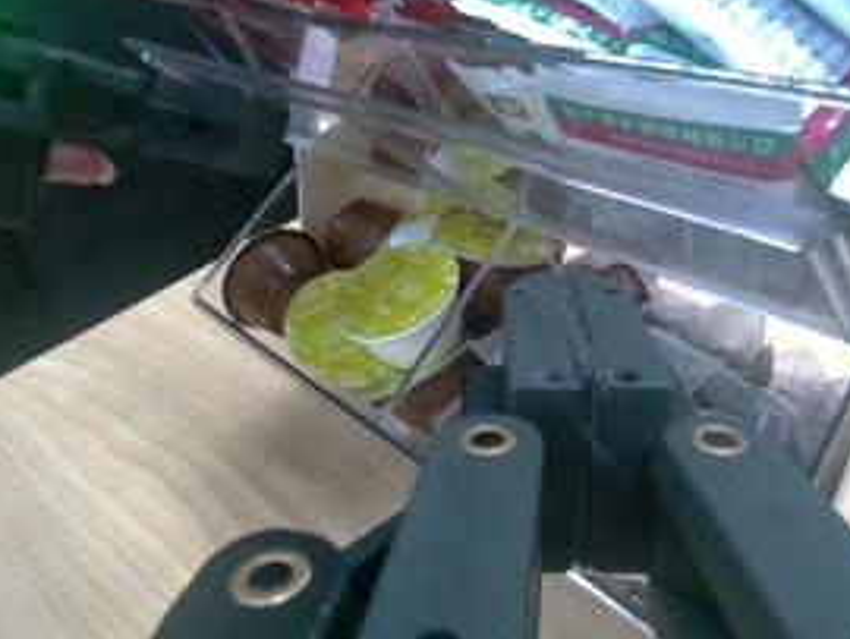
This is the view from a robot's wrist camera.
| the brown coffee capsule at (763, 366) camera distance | 0.244 metres |
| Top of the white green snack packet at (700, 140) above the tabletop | 0.194 metres |
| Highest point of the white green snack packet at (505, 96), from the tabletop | 0.192 metres |
